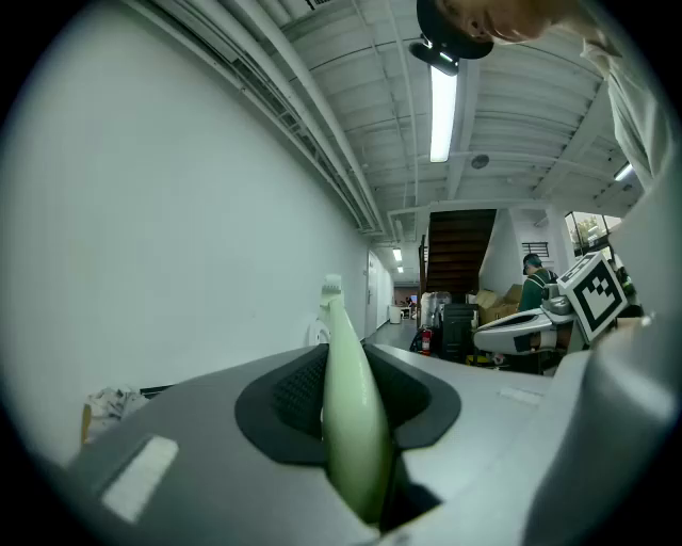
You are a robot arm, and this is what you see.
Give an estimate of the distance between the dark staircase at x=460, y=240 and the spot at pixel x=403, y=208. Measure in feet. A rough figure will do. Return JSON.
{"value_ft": 5}
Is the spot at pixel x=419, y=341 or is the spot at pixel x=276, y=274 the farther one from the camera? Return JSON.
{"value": "spot at pixel x=419, y=341"}
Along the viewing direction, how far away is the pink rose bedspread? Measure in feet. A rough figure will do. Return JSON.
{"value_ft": null}
